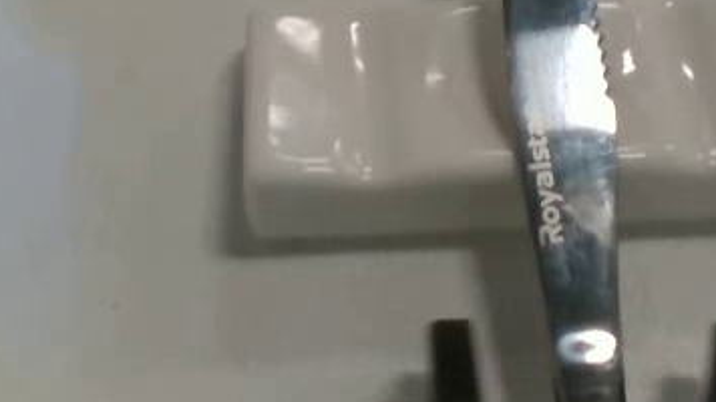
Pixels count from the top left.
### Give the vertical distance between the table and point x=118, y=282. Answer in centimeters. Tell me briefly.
It's 0.0 centimetres up.

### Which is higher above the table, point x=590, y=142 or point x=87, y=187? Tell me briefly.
Point x=590, y=142 is higher.

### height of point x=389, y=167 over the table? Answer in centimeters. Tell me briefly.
Its height is 1.7 centimetres.

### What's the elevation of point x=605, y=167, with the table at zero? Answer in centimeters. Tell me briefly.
Its height is 2.3 centimetres.

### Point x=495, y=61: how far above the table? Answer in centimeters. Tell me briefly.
It's 1.8 centimetres up.

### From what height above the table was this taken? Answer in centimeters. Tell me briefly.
The camera is at 21.1 centimetres.

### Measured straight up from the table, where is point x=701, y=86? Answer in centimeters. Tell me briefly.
It's 1.7 centimetres up.

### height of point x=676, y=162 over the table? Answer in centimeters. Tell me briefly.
It's 1.8 centimetres up.

